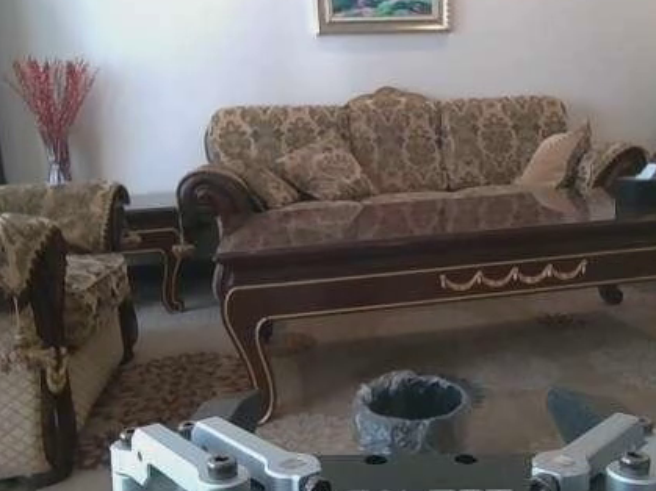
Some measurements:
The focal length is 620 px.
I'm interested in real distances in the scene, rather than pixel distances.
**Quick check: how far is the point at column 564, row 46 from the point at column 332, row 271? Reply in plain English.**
The 3D distance between the point at column 564, row 46 and the point at column 332, row 271 comes to 2.90 m.

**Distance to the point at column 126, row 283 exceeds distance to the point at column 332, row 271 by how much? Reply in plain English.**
How much farther the point at column 126, row 283 is than the point at column 332, row 271 from the camera: 0.38 m.

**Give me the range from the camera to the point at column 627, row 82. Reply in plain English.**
The depth of the point at column 627, row 82 is 3.92 m.

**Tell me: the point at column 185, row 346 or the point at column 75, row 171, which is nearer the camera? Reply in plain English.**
In the comparison between the point at column 185, row 346 and the point at column 75, row 171, the closer to the camera is the point at column 185, row 346.

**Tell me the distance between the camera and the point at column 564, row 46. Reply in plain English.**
The point at column 564, row 46 lies at roughly 3.84 m from the camera.

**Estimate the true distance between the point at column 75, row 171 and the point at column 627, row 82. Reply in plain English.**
The 3D distance between the point at column 75, row 171 and the point at column 627, row 82 comes to 3.43 m.

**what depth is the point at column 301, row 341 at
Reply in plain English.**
The camera is separated from the point at column 301, row 341 by 2.49 m.

